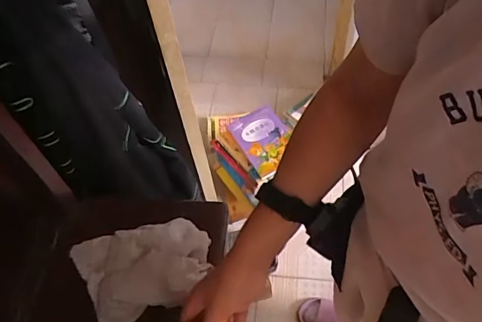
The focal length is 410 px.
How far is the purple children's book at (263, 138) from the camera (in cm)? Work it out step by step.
Edges: (239, 117), (274, 172)
Physical span ≈ 21.0 cm
Span in pixels = √((274 - 239)² + (172 - 117)²) = 65 px
Depth = focal length · physical span / span in pixels = 410 · 21.0 / 65 = 132.5 cm
